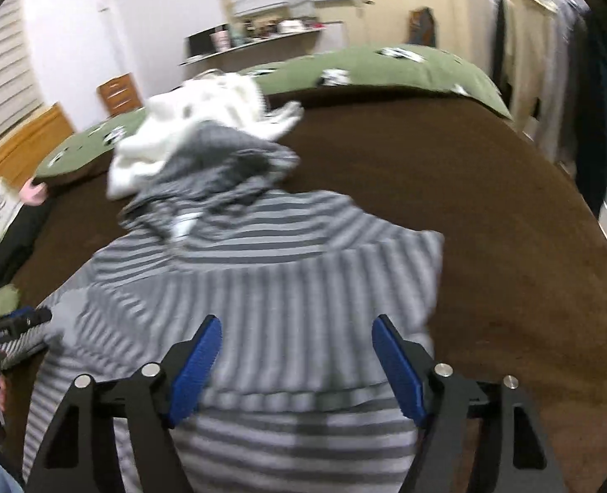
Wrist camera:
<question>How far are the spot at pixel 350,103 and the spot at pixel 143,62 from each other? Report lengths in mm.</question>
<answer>Around 2208 millimetres</answer>
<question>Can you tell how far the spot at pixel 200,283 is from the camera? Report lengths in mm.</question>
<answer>Around 244 millimetres</answer>
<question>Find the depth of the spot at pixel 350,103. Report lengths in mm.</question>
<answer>Around 573 millimetres</answer>
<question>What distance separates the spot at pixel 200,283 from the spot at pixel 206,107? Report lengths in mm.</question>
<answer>Around 410 millimetres</answer>
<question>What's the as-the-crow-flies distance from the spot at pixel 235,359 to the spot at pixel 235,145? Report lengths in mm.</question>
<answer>Around 349 millimetres</answer>
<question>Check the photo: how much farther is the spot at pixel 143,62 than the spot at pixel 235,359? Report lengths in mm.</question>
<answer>Around 1327 millimetres</answer>
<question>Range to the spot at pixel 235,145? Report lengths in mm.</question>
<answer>Around 405 millimetres</answer>
